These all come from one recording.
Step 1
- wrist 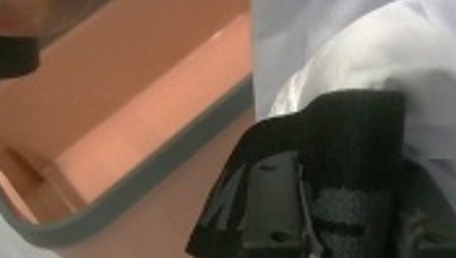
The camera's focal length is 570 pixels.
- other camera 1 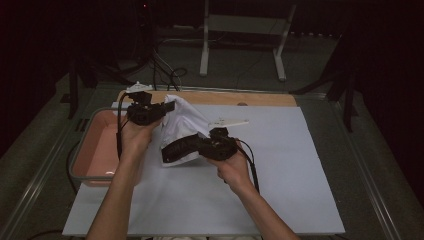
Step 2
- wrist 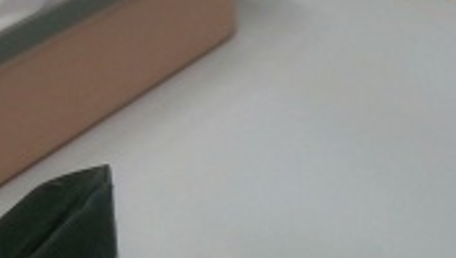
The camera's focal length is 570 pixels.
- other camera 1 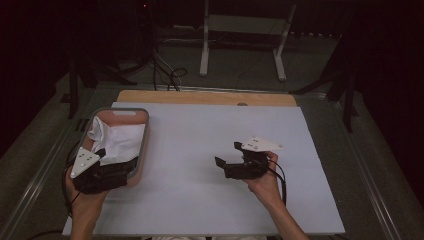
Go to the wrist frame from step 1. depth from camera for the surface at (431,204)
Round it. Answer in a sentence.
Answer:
I'd estimate 8 centimeters.
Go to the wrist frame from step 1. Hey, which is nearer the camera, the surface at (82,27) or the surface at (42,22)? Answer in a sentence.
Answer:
The closer one is the surface at (42,22).
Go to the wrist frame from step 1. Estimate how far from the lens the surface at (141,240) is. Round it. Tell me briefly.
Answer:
30 centimeters.
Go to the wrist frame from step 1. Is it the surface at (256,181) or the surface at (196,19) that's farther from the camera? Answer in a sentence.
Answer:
The surface at (196,19) sits farther back.
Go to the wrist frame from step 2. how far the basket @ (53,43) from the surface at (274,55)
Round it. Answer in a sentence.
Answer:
It's about 15 centimeters.
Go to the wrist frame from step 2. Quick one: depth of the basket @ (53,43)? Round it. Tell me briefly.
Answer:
About 33 centimeters.
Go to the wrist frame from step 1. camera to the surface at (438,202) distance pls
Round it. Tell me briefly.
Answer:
9 centimeters or so.
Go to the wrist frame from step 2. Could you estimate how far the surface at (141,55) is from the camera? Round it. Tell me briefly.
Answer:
38 centimeters from the camera.
